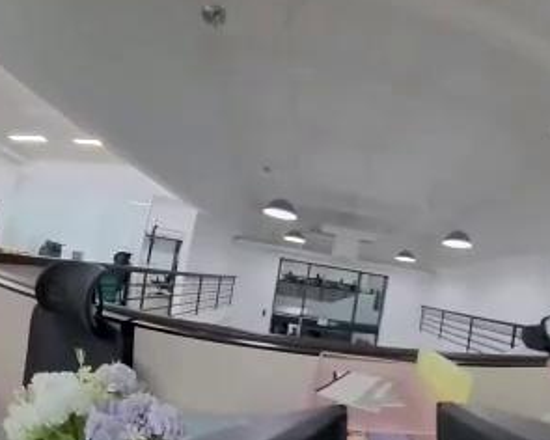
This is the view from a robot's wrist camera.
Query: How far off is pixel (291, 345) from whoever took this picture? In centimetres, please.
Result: Roughly 84.7cm.
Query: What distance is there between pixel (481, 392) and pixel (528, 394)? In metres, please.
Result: Roughly 0.256m.
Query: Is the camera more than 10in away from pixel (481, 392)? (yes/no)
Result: Yes.
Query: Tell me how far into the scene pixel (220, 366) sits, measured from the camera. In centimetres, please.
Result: Roughly 84.1cm.
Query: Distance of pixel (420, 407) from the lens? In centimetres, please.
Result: Roughly 42.2cm.
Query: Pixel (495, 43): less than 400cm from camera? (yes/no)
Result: Yes.
